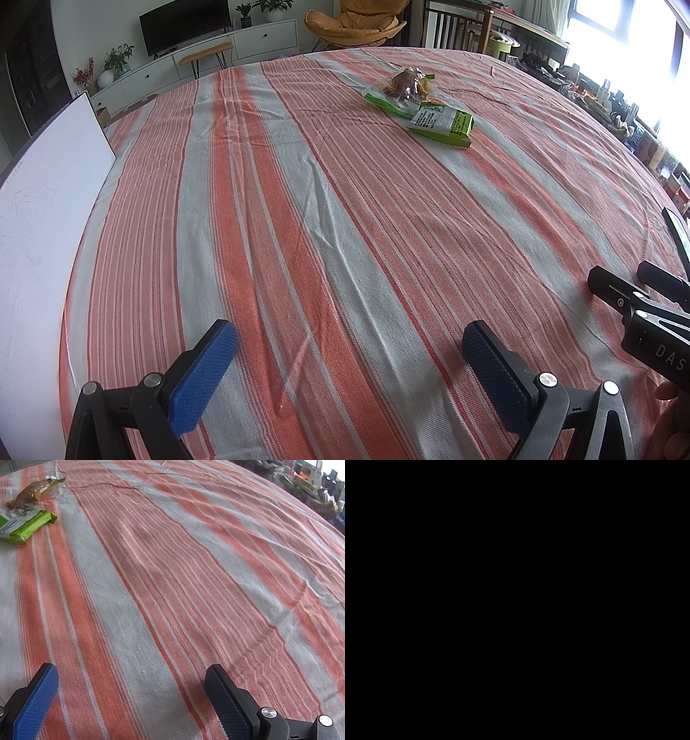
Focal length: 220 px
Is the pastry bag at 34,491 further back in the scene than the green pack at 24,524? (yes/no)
Yes

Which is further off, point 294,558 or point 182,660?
point 294,558

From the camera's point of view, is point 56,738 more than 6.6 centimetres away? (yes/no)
Yes

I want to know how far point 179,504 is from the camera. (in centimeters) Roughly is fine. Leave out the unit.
26

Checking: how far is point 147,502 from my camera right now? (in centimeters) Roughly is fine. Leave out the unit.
25

